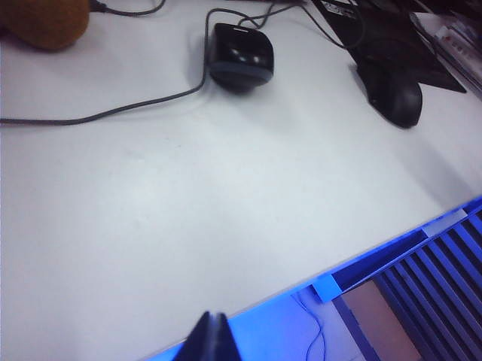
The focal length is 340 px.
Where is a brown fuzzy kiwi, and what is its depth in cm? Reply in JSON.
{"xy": [44, 22], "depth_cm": 22.3}
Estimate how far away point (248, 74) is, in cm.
28.1
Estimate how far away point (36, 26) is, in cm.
22.4
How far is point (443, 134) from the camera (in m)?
0.44
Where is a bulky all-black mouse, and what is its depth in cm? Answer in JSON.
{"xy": [399, 95], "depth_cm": 39.2}
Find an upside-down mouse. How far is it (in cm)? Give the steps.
Position in the image: (239, 53)
Opposite edges: (210, 54), (273, 63)
Span in pixels = √((273 - 210)² + (63 - 54)²) = 64 px
Physical span ≈ 5.3 cm
Distance from the camera = focal length × physical span / span in pixels = 340 × 5.3 / 64 = 28.2 cm
